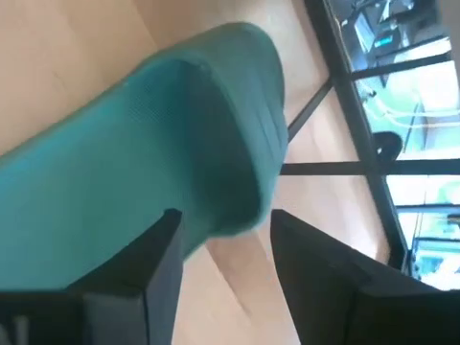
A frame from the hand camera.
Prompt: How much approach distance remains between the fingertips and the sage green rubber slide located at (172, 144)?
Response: 79 millimetres more.

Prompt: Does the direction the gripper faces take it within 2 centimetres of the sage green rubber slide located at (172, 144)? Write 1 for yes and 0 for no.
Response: 0

